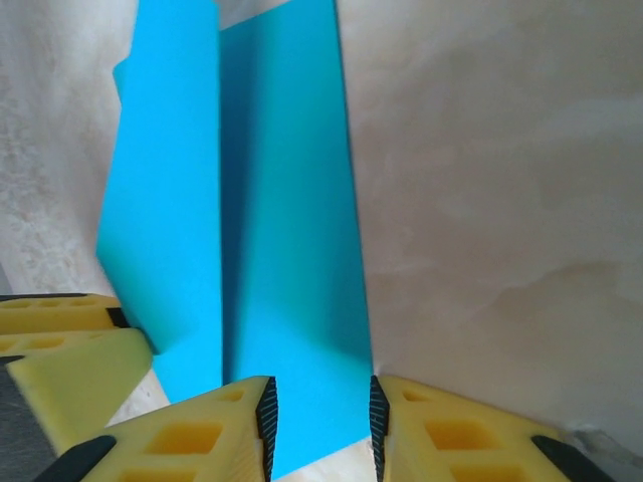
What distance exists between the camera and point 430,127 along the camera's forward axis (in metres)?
0.064

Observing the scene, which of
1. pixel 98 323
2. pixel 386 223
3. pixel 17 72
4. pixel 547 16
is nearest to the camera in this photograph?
pixel 547 16

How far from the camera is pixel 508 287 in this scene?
0.064 metres

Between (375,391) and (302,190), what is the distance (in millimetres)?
47

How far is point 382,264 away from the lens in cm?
8.0

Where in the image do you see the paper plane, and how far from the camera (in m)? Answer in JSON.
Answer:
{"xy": [286, 221], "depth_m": 0.094}

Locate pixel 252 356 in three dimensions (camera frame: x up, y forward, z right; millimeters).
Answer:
(-34, 121, -21)

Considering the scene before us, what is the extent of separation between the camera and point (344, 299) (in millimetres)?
91

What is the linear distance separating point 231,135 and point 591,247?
7.8 centimetres

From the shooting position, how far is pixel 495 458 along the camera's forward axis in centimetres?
5.7

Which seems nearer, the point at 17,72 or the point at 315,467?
the point at 315,467

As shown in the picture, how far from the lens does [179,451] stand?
71 millimetres

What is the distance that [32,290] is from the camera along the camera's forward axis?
1.341ft

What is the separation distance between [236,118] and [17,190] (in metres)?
0.302

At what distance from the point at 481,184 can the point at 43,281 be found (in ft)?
1.318

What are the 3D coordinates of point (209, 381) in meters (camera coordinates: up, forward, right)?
(-0.047, 0.137, -0.039)

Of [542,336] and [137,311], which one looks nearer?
[542,336]

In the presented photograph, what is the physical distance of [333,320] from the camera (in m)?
0.095
